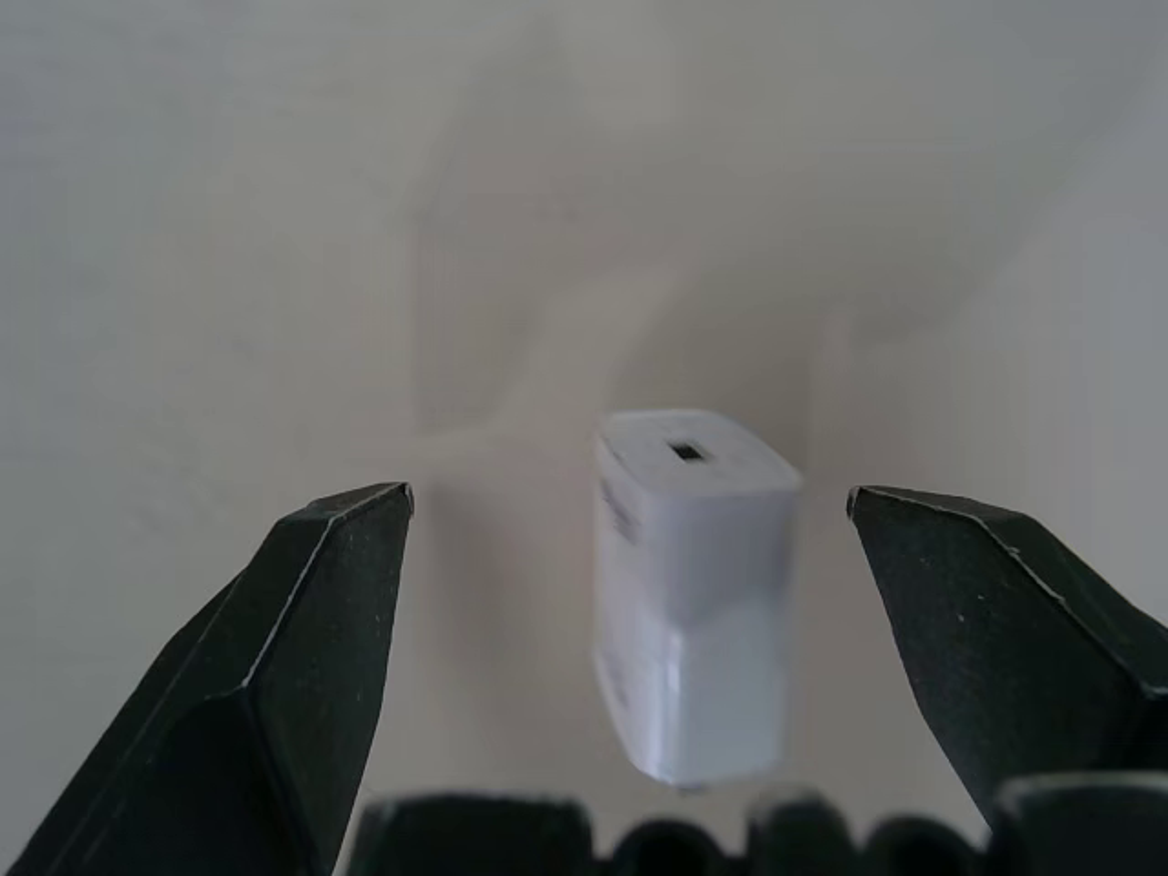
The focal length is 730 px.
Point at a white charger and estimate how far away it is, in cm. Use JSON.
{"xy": [696, 497], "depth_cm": 9.1}
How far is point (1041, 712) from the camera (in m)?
0.07
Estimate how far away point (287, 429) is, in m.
0.11
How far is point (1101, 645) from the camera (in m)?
0.06
